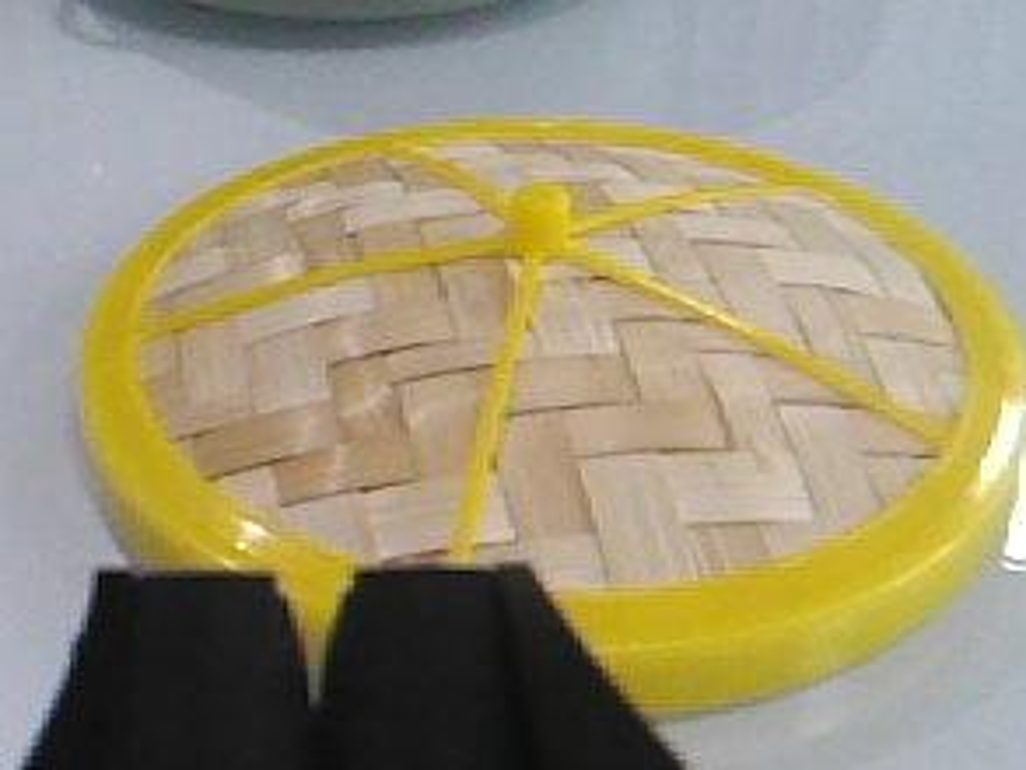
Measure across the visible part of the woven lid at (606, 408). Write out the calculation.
Physical span ≈ 21.1 cm
Edge pixels: (103, 300), (1010, 496)
Apparent span = sqrt((1010 - 103)^2 + (496 - 300)^2) = 928 px
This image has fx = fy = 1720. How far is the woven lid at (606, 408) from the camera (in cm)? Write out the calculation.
Distance from the camera = focal length * physical span / apparent span = 1720 * 21.1 / 928 = 39.1 cm
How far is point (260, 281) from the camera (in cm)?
41.8
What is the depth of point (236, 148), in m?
0.54
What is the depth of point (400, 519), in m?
0.35
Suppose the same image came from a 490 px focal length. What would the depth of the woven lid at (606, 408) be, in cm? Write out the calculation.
Distance from the camera = focal length * physical span / apparent span = 490 * 21.1 / 928 = 11.1 cm
